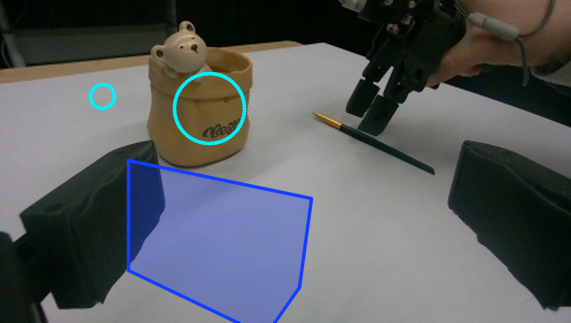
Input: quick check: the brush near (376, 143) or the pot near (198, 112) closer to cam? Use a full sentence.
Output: Comparing the brush near (376, 143) and the pot near (198, 112), the smaller distance from the camera belongs to the pot.
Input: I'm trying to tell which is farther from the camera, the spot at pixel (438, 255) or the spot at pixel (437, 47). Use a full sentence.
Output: Between the spot at pixel (438, 255) and the spot at pixel (437, 47), the object deeper in the scene is the spot at pixel (437, 47).
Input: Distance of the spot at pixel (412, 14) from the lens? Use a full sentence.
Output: In camera coordinates, the spot at pixel (412, 14) has a depth of 0.249 m.
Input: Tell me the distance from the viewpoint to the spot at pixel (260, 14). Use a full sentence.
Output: From the lens, the spot at pixel (260, 14) is about 1.466 m away.
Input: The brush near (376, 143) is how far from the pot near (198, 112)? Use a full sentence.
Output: In the real scene, the pot near (198, 112) and the brush near (376, 143) are separated by 0.193 m, point to point.
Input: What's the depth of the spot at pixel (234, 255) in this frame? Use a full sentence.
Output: The spot at pixel (234, 255) appears at a camera distance of 0.177 m.
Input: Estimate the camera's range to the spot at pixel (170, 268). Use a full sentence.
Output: The spot at pixel (170, 268) sits 0.163 m from the camera.
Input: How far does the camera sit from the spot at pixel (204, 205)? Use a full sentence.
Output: The camera is separated from the spot at pixel (204, 205) by 0.208 m.
